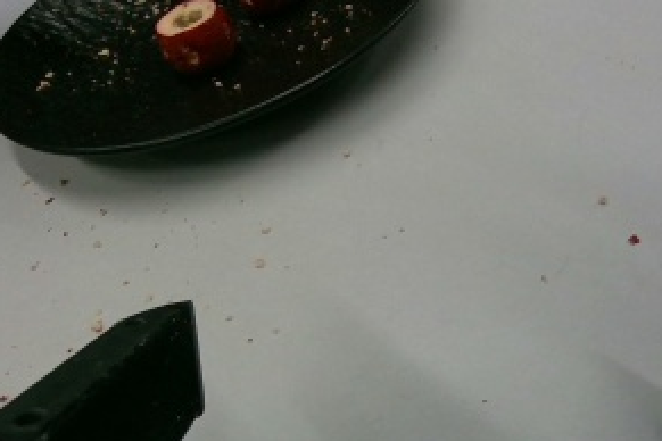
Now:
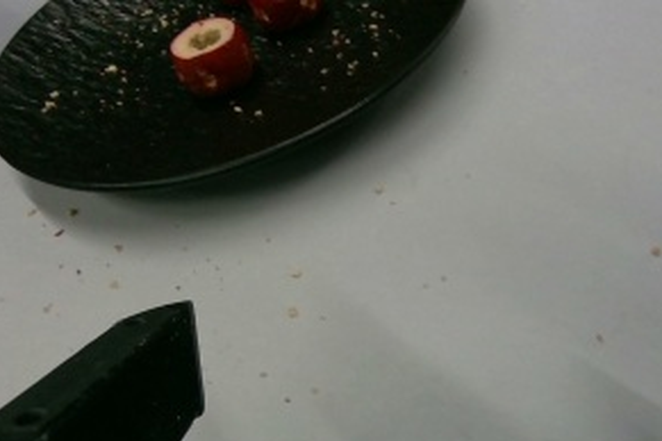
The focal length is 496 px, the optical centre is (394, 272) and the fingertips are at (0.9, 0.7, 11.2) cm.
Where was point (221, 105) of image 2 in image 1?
[204, 82]
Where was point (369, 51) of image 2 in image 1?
[343, 27]
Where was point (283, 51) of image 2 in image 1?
[264, 32]
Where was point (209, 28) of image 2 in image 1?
[192, 9]
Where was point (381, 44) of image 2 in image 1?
[353, 21]
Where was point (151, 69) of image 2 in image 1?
[141, 52]
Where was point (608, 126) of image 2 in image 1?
[567, 92]
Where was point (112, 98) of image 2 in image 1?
[103, 78]
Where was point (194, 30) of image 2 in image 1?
[178, 11]
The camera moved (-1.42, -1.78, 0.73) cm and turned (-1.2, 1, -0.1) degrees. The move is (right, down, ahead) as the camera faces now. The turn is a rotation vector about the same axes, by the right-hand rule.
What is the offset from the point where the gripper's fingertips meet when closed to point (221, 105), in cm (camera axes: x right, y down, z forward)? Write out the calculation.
Match in image 1: (204, 82)
Lens distortion: small
With the camera's turn undone = (204, 82) rotated by (1.2, -1, 0.1) degrees = (193, 68)
Shift in y = 68 - 105 = -37 px
Pixels from centre = 68 - 272 = -204 px
Depth = (focal length * move down - pixels from centre * move ahead) / shift = (496 * (-1.78) - (-204) * 0.73) / (-37) = (-882.88 - (-148.92)) / (-37) = -733.96 / (-37) = 19.8 cm
Right of the camera = (x - centre x) * depth / focal length = (221 - 394) * 19.8 / 496 = -6.9 cm
Down from the camera = (y - centre y) * depth / focal length = (105 - 272) * 19.8 / 496 = -6.7 cm
Offset = (right, down, depth) - fingertips = (-6.9, -6.7, 19.8) - (0.9, 0.7, 11.2) = (-7.8, -7.4, 8.6) cm
Would closing now pinch that exact spot? no
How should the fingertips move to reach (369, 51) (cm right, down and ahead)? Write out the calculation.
Match in image 1: (343, 27)
Lens distortion: small
With the camera's turn undone = (343, 27) rotated by (1.2, -1, 0.1) degrees = (334, 13)
Shift in y = 13 - 51 = -38 px
Pixels from centre = 13 - 272 = -259 px
Depth = (focal length * move down - pixels from centre * move ahead) / shift = (496 * (-1.78) - (-259) * 0.73) / (-38) = (-882.88 - (-189.07)) / (-38) = -693.81 / (-38) = 18.3 cm
Right of the camera = (x - centre x) * depth / focal length = (369 - 394) * 18.3 / 496 = -0.9 cm
Down from the camera = (y - centre y) * depth / focal length = (51 - 272) * 18.3 / 496 = -8.2 cm
Offset = (right, down, depth) - fingertips = (-0.9, -8.2, 18.3) - (0.9, 0.7, 11.2) = (-1.8, -8.9, 7.1) cm
Would closing now pinch that exact spot? no
